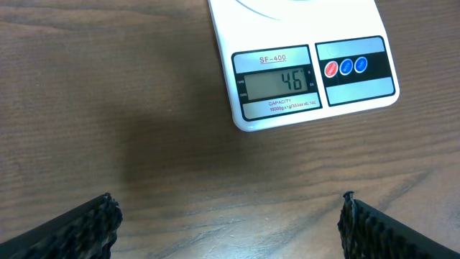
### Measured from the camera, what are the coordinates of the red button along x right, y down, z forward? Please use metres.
(0.084, -0.051, 0.197)

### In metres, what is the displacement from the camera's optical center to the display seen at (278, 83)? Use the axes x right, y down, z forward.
(0.038, -0.038, 0.188)

